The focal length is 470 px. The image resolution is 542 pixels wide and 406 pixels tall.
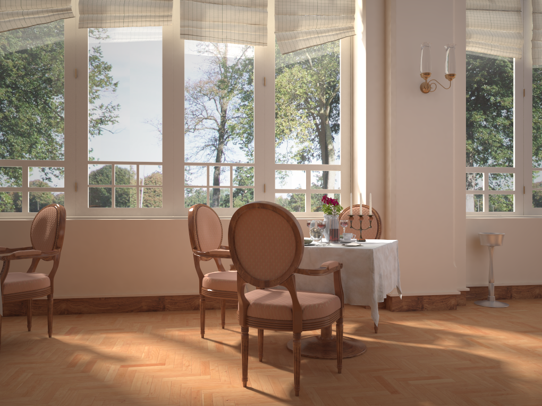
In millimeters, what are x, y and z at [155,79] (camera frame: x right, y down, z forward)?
(-1036, -1110, 4257)

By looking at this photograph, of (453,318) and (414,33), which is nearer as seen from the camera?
(453,318)

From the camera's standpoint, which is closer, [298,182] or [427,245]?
[427,245]

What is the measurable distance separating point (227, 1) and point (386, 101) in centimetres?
165

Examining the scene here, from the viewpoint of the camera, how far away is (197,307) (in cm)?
413

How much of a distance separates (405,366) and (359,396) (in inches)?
21.2

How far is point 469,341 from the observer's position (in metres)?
3.15

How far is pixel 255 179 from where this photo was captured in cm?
438

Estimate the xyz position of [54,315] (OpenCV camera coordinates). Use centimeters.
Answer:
(-180, 94, 393)

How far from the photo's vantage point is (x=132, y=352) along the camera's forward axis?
115 inches

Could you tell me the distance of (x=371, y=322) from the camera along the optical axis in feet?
12.0

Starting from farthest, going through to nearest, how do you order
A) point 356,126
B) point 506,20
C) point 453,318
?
point 506,20
point 356,126
point 453,318

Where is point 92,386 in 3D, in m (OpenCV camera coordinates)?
(-0.90, 0.92, 2.36)

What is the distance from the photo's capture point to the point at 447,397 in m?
2.21

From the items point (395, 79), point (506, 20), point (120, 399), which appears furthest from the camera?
point (506, 20)

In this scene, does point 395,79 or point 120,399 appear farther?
point 395,79

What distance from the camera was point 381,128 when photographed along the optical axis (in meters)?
4.21

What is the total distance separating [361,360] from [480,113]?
3.14 metres

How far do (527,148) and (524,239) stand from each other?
946 millimetres

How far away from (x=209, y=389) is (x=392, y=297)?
2.20 m

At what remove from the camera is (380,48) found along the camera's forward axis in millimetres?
4220

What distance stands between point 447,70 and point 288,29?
1423 mm

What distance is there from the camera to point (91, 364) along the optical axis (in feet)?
8.81
